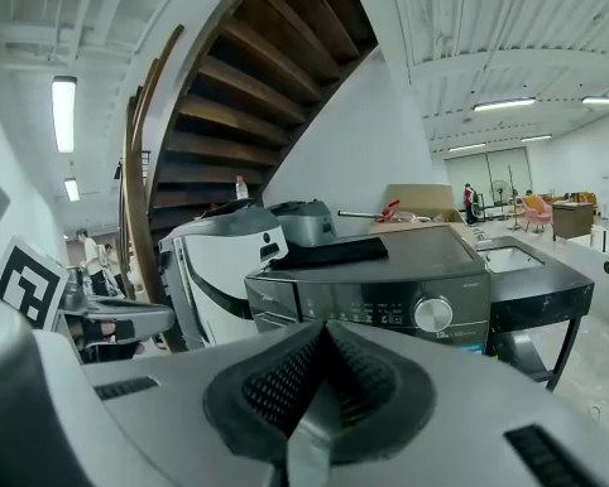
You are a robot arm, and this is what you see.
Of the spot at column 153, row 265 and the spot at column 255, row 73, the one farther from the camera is the spot at column 153, row 265.
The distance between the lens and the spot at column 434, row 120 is 3.00 metres.
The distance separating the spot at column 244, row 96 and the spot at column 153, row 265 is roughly 1.57 metres.
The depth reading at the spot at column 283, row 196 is 2.20 metres.
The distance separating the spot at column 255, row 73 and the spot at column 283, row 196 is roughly 1.30 metres.
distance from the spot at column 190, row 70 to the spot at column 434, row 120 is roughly 4.38 metres
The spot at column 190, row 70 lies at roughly 0.78 metres from the camera.
